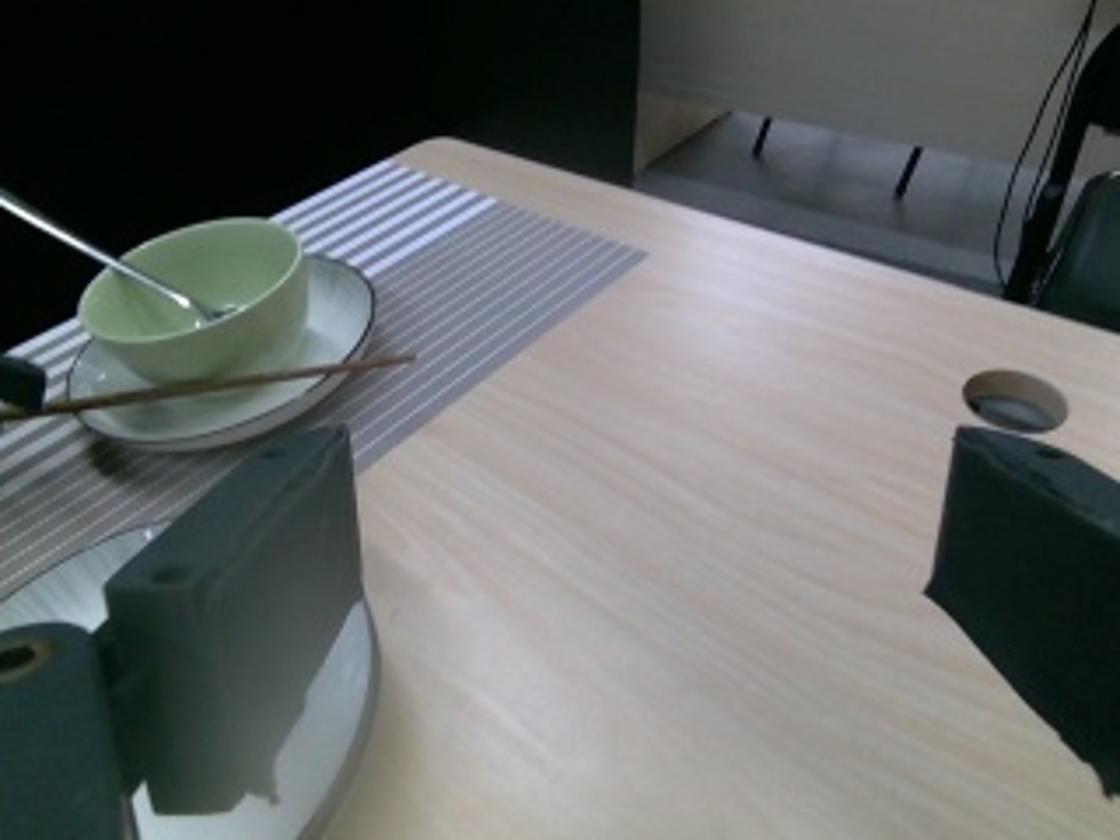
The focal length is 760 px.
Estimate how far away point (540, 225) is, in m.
0.574
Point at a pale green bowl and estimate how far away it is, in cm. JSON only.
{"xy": [232, 260], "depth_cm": 47.1}
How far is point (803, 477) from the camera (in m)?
0.370
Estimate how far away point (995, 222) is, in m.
1.715
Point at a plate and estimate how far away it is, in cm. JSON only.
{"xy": [201, 421], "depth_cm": 43.2}
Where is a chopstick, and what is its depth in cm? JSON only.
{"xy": [68, 407], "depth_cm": 40.1}
